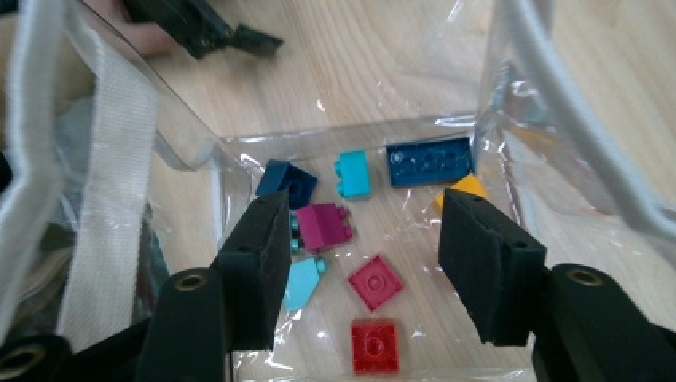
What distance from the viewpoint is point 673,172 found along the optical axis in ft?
0.845

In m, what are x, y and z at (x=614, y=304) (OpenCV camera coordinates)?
(0.048, 0.020, 0.060)

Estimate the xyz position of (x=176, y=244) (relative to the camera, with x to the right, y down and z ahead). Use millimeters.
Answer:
(-134, 44, 287)

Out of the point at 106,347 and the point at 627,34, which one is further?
the point at 627,34

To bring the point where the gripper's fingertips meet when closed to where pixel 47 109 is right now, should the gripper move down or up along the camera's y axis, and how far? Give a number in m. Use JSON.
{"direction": "up", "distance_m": 0.031}

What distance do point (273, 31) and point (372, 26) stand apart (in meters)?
0.088

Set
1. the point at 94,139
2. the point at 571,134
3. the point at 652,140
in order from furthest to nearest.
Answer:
1. the point at 652,140
2. the point at 94,139
3. the point at 571,134

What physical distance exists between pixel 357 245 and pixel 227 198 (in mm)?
115

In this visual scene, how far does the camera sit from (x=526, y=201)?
26.3cm

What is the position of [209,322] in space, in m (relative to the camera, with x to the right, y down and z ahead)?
(-0.021, 0.022, 0.057)

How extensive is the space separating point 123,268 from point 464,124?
0.819 ft

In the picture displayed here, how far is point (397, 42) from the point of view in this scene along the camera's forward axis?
0.295 meters

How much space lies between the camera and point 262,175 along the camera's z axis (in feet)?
0.896

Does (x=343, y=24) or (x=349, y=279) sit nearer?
(x=349, y=279)

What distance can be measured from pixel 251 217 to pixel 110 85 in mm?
109

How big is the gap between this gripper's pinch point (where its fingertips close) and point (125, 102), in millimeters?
118

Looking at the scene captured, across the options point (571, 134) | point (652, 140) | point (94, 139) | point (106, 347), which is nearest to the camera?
point (106, 347)

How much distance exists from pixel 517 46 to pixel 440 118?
195 mm

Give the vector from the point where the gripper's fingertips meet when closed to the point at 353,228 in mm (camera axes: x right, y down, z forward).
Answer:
(4, 23, 161)

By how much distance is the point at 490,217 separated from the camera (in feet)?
0.278

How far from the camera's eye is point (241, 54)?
1.009 ft

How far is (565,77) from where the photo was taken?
8.1 cm

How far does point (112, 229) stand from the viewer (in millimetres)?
157

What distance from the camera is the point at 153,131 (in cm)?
16.4

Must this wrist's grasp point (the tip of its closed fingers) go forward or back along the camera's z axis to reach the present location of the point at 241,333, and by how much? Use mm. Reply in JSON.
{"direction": "back", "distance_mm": 38}

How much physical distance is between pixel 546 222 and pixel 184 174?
0.293 m

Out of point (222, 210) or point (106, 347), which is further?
point (222, 210)
